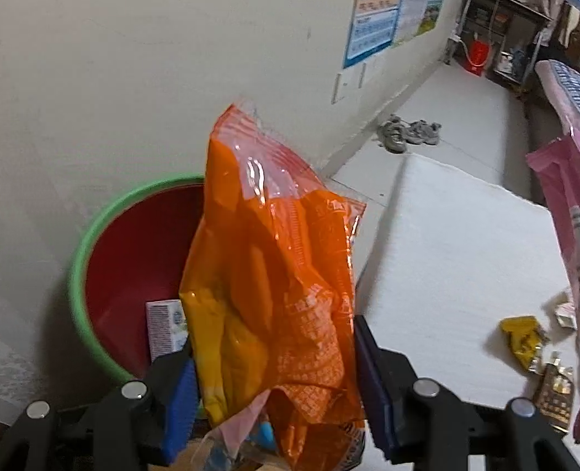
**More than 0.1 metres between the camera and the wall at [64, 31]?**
yes

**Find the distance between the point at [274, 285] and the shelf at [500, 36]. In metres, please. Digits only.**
2.977

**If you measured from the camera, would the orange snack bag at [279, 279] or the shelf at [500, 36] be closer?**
orange snack bag

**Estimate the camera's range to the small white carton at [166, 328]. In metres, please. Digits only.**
0.395

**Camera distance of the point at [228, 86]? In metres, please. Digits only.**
0.467

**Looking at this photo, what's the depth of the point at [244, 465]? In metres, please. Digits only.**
0.100

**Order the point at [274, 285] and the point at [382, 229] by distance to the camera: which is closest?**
point at [274, 285]

